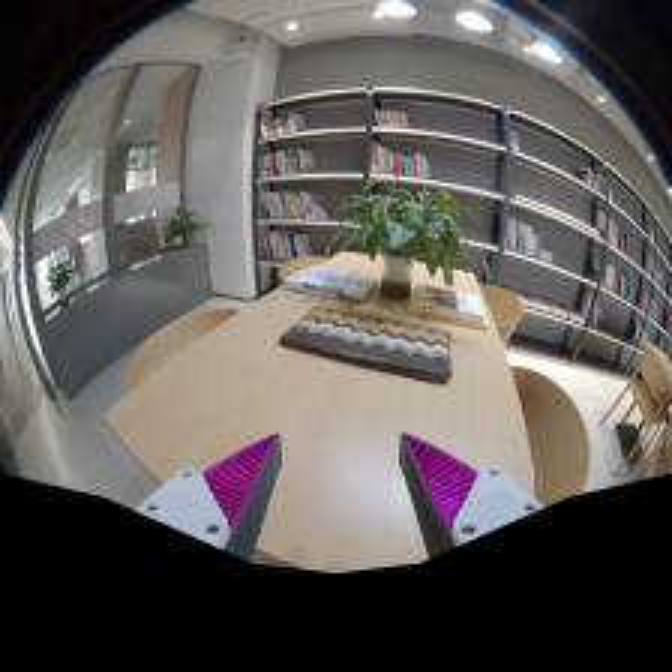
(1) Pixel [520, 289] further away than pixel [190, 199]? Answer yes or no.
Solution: no
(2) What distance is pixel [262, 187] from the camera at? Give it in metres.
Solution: Close to 2.18 m.
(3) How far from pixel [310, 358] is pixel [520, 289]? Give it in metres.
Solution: That's roughly 2.27 m.
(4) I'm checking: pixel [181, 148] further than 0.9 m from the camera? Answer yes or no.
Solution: yes
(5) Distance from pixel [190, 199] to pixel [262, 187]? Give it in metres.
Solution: They're about 0.91 m apart.
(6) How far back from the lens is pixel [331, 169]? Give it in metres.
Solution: Maybe 2.01 m.
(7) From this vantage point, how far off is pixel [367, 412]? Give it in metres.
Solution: Approximately 0.39 m.
